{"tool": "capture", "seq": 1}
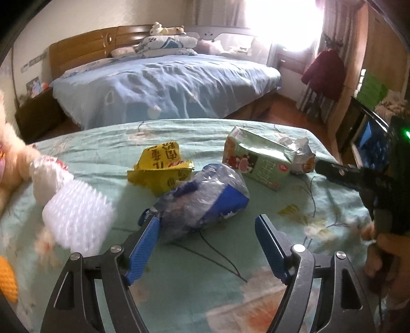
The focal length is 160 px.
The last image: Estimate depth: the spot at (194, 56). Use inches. 47.8
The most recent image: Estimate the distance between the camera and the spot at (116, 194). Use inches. 6.7
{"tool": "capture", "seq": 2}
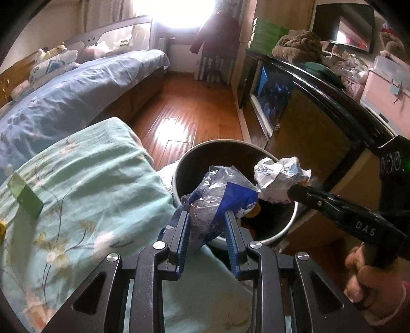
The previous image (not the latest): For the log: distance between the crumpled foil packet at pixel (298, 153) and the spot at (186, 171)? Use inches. 6.3
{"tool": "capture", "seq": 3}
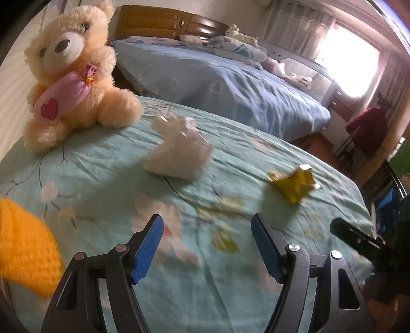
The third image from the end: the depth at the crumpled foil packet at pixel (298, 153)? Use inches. 7.9
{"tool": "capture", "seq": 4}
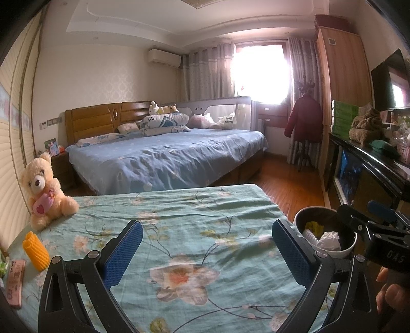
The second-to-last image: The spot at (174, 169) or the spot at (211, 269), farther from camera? spot at (174, 169)
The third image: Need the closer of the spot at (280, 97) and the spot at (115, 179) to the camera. spot at (115, 179)
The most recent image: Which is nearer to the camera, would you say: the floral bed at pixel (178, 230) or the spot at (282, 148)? floral bed at pixel (178, 230)
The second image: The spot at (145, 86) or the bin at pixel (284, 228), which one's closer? bin at pixel (284, 228)
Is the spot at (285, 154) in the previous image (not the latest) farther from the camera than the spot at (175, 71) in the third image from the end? No.
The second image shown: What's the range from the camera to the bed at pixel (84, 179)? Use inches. 7.1
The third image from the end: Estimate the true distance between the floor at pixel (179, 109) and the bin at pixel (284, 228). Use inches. 55.2
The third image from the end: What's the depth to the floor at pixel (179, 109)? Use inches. 54.2
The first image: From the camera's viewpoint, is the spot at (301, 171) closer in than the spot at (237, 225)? No.
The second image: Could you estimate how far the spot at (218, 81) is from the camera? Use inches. 82.2
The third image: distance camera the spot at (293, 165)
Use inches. 10.3
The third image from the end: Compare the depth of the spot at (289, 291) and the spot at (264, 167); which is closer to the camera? spot at (289, 291)
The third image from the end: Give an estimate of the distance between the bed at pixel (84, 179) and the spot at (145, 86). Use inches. 49.7
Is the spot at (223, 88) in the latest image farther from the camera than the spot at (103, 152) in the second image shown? Yes.
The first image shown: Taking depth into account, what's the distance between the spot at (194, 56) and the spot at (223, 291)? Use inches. 65.2
